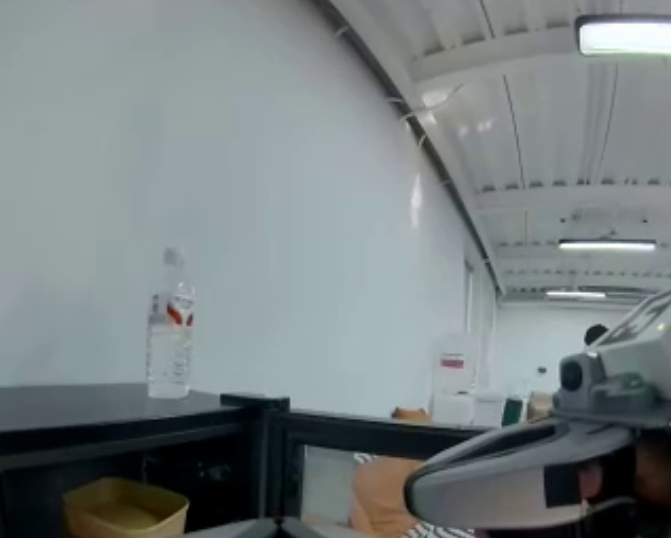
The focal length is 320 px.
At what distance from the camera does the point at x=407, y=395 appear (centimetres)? 192.7 cm
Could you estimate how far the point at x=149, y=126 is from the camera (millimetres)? 695 mm
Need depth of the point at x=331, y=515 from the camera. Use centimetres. 34.3 cm
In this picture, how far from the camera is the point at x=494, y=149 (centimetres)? 287.5 cm
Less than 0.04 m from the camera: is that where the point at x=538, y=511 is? no
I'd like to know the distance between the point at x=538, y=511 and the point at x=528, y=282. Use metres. 5.852 m
